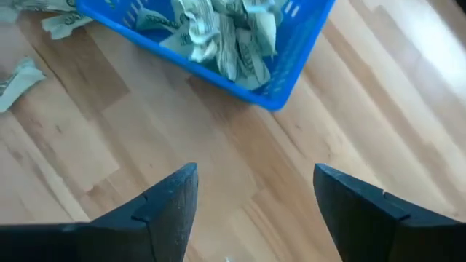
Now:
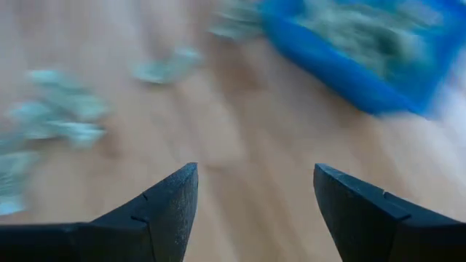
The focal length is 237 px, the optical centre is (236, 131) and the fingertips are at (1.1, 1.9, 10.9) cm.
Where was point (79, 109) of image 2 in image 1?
out of view
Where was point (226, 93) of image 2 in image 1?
[89, 103]
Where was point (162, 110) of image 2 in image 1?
[14, 140]
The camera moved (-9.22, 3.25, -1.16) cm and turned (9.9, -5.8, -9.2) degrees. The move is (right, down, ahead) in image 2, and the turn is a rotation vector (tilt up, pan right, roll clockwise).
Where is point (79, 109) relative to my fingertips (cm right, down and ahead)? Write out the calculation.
Same point in image 1: out of view, so can't triangulate
Depth by eye ≈ 20.9 cm
Right of the camera ≈ -14.1 cm
Down from the camera ≈ -2.0 cm
From the fingertips = (right, down, depth) - fingertips = (-14.1, -2.0, 20.9) - (1.1, 1.9, 10.9) = (-15.2, -3.9, 10.0) cm
Between the fingers? no
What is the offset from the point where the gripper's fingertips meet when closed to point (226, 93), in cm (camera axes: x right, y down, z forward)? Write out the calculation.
Same point in image 1: (89, 103)
Lens distortion: small
Corrected for the turn = (89, 103) rotated by (-9.9, 5.8, 9.2) degrees = (125, 125)
Disparity in x = 125 - 226 = -101 px
Pixels from centre = 125 - 236 = -111 px
Depth = (focal length * move right - pixels from centre * move ahead) / disparity = (237 * (-9.22) - (-111) * (-1.16)) / (-101) = (-2185.14 - 128.76) / (-101) = -2313.9 / (-101) = 22.9 cm
Right of the camera = (x - centre x) * depth / focal length = (226 - 236) * 22.9 / 237 = -1.0 cm
Down from the camera = (y - centre y) * depth / focal length = (93 - 131) * 22.9 / 237 = -3.7 cm
From the fingertips = (right, down, depth) - fingertips = (-1.0, -3.7, 22.9) - (1.1, 1.9, 10.9) = (-2.1, -5.6, 12.0) cm
Between the fingers? no
